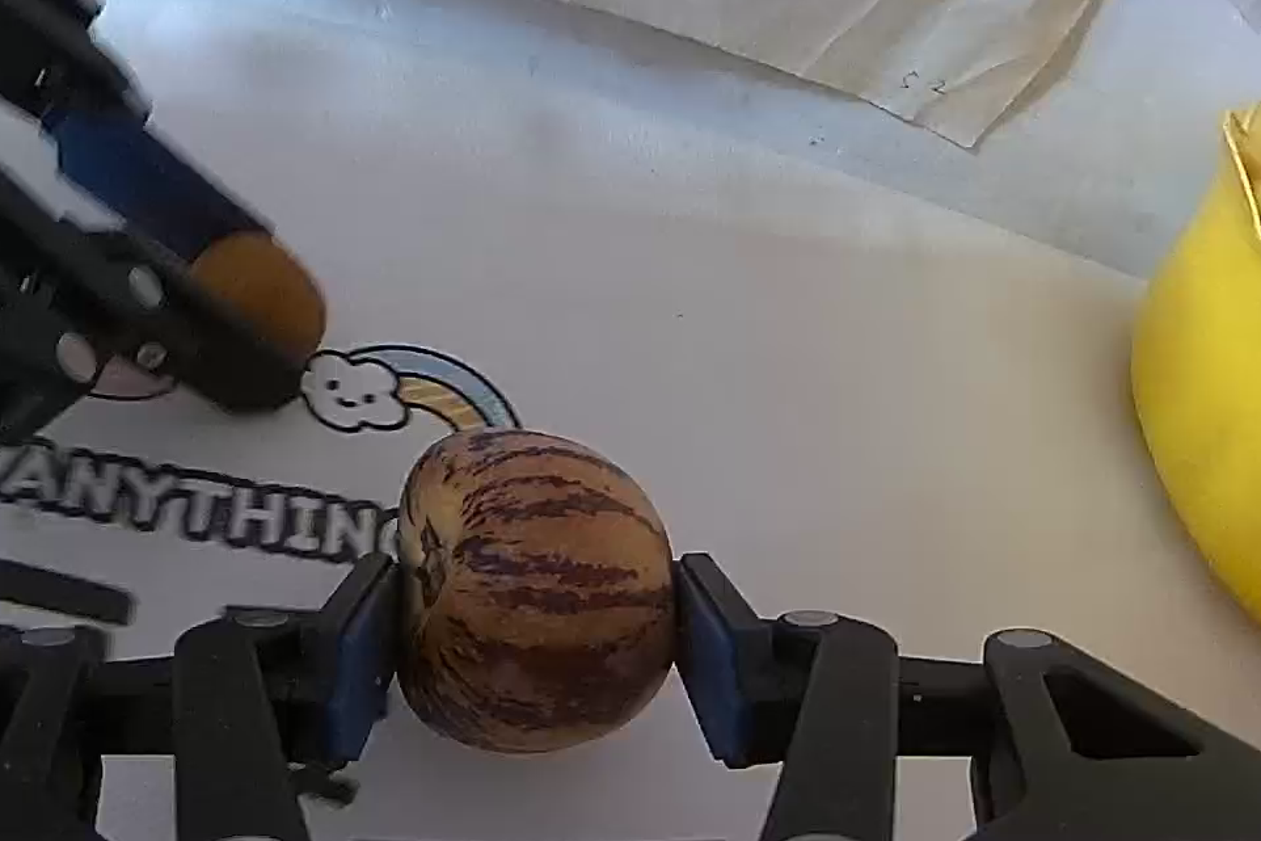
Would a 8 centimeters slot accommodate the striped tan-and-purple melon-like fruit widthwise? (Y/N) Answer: Y
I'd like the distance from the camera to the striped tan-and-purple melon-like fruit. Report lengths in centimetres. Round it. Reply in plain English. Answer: Somewhere near 12 centimeters.
